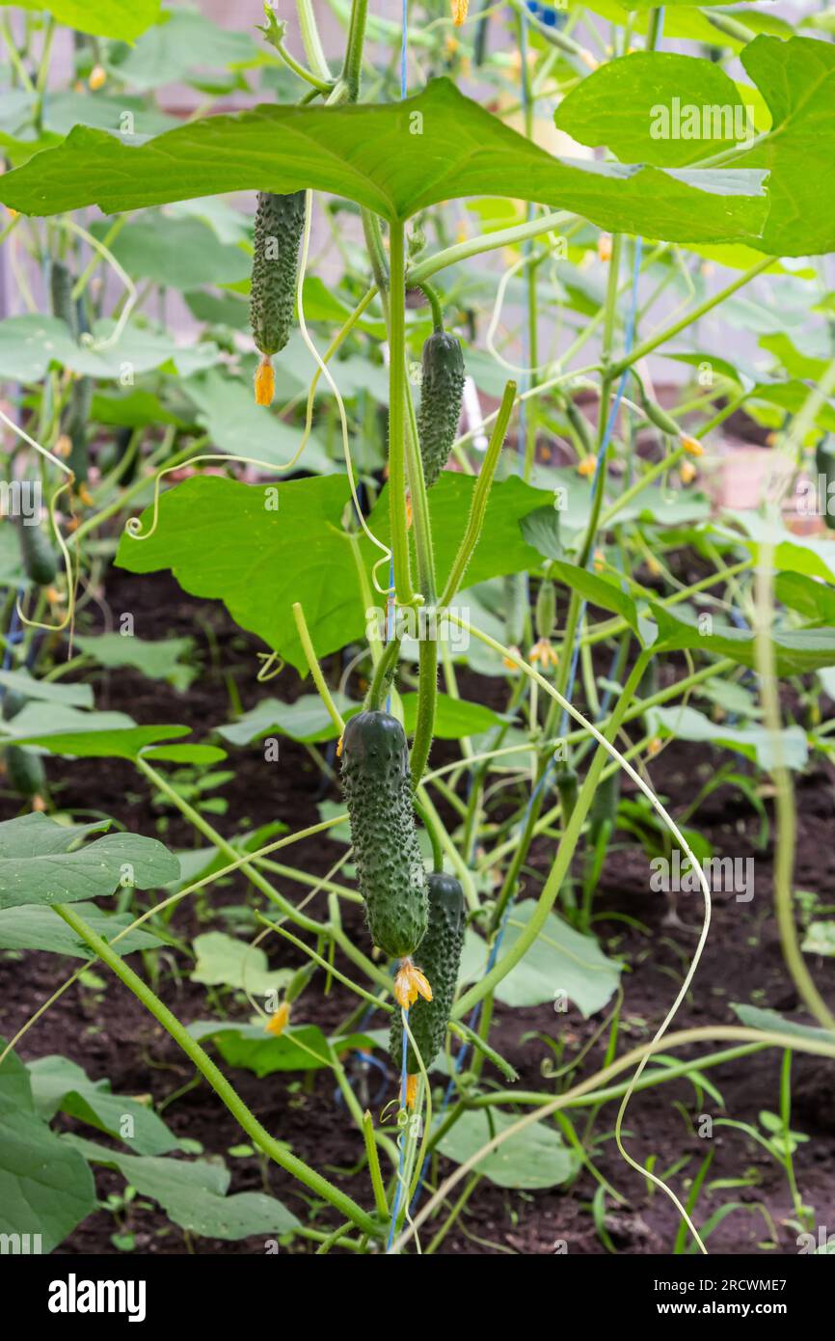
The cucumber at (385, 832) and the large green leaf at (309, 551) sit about 27.7 centimetres from each other.
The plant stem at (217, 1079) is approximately 0.7 centimetres in width.
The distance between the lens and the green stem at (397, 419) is 86.1 centimetres.
